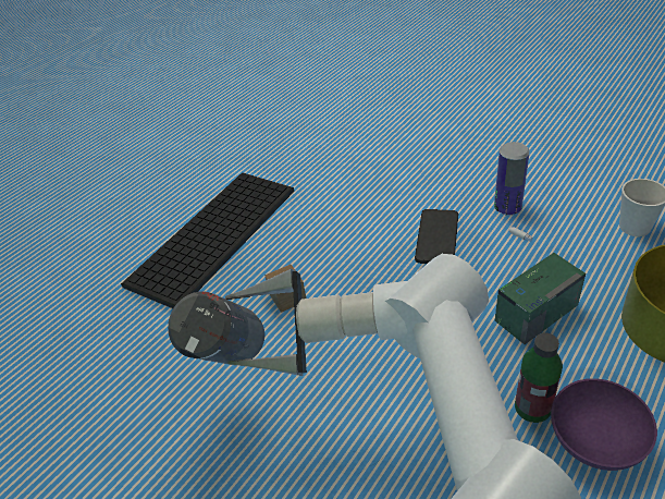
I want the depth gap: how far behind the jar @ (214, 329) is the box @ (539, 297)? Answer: 18.1 centimeters
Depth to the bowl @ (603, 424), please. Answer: 83.9 centimeters
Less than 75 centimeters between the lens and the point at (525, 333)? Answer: no
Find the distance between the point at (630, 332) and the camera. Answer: 93.7 centimeters
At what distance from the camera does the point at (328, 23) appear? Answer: 188.7 centimeters
